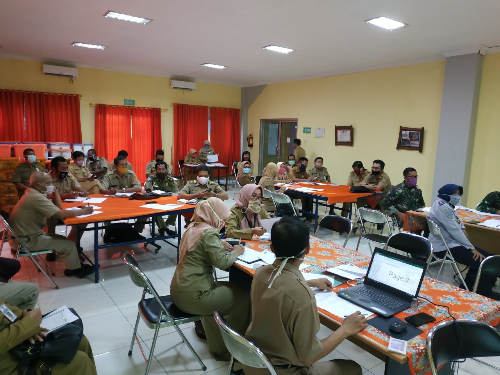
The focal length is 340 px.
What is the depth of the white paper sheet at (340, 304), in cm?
184.6
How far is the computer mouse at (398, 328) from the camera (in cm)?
159.8
